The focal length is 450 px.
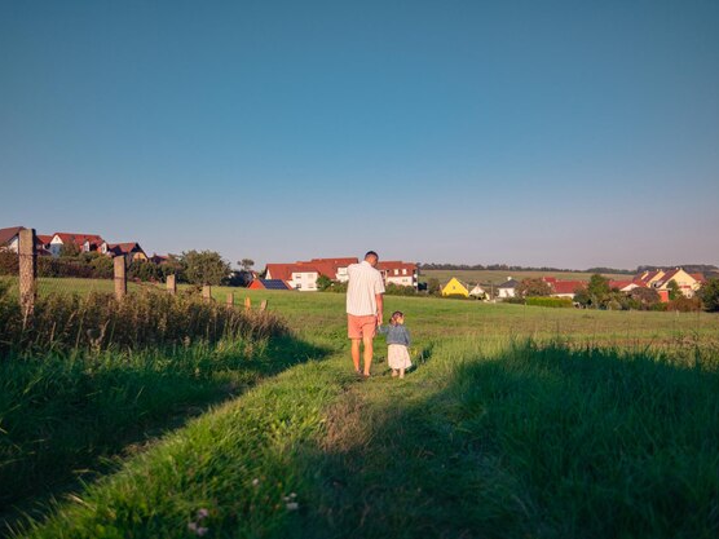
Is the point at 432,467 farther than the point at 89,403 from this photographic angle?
No

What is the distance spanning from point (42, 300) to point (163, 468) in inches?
195

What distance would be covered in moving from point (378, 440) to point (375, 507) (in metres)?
1.20

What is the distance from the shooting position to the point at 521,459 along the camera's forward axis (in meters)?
3.09

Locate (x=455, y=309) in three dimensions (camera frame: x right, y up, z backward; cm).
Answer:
(955, -401, -4483)

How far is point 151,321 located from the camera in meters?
8.34

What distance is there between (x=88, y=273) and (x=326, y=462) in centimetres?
768

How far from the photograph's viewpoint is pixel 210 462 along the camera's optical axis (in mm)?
3154

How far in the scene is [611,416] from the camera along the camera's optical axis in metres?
3.42

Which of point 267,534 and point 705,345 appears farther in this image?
point 705,345

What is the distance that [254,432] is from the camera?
3970mm

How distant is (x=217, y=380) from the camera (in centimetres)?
708

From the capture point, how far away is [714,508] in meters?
2.40

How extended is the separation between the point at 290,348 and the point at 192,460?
8073mm

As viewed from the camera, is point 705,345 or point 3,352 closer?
point 3,352

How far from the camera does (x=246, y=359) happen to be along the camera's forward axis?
8.59 m

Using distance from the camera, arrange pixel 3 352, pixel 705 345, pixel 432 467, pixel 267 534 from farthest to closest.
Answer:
pixel 705 345 → pixel 3 352 → pixel 432 467 → pixel 267 534

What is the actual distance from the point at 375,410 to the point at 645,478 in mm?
2805

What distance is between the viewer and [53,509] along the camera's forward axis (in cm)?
298

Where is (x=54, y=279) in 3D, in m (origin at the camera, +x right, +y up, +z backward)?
(-5.07, -0.18, -7.47)

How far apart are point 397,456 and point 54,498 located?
8.17ft

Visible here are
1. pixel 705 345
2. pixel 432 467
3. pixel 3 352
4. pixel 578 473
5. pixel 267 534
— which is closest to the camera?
pixel 267 534

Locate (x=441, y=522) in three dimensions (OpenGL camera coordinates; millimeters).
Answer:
(494, -1527, -2718)
